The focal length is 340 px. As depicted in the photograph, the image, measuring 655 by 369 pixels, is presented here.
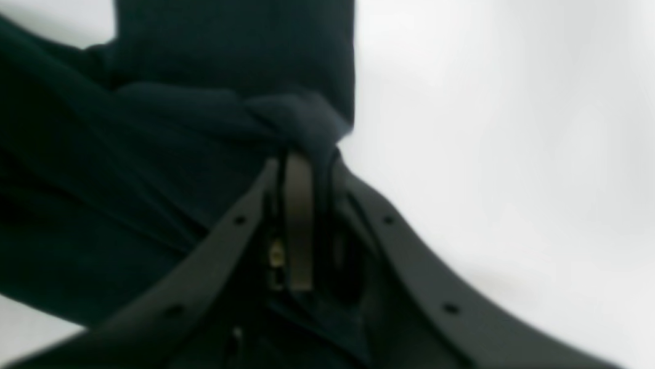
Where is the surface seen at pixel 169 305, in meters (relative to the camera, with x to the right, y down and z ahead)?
(-0.027, 0.021, 0.057)

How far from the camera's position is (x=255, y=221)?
83mm

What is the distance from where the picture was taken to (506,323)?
55 millimetres

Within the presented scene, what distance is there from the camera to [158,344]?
0.157ft

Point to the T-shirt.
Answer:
(228, 45)

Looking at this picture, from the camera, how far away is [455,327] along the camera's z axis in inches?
2.08

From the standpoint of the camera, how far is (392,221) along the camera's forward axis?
84mm

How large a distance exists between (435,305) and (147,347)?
4.6 centimetres

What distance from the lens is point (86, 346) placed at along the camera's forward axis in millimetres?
47

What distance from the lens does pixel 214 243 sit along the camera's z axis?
0.075m

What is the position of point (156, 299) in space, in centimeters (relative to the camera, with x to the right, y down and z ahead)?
(-3.0, 2.0, 5.8)

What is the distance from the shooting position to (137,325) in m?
0.052
